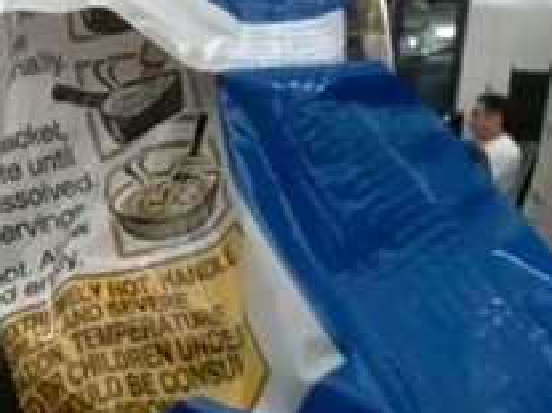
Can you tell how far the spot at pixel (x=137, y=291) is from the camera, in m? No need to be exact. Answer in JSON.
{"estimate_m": 0.07}
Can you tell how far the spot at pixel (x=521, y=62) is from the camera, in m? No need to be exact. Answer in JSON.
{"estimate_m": 6.01}
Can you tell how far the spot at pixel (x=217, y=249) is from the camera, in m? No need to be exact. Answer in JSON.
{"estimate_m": 0.07}
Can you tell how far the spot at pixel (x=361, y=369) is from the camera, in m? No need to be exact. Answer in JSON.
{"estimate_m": 0.07}
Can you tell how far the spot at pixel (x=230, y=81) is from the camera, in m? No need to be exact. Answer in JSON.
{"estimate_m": 0.08}
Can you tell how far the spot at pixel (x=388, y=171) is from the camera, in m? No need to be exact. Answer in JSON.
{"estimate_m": 0.07}
